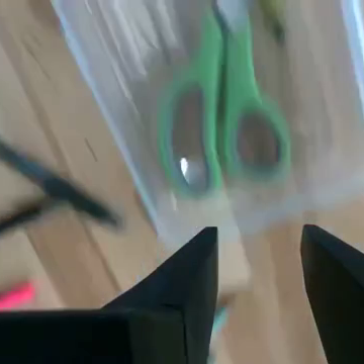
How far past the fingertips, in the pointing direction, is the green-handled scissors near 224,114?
around 3 in
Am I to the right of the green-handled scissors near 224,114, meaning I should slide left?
yes
